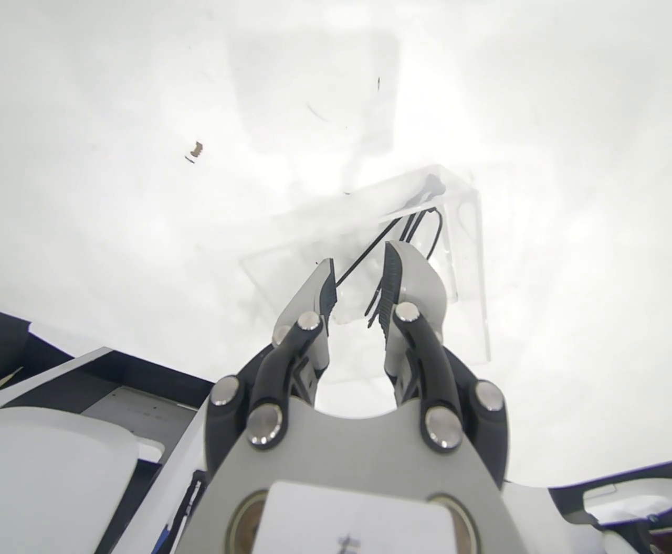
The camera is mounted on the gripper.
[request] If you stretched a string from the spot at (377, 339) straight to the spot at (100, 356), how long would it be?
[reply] About 486 millimetres apart.
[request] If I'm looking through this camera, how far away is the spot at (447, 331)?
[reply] 167 millimetres from the camera.
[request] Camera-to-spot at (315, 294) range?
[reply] The spot at (315, 294) sits about 98 millimetres away.
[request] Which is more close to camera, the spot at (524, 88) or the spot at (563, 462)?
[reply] The spot at (524, 88) is closer to the camera.
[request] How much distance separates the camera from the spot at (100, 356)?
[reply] Somewhere near 379 millimetres.
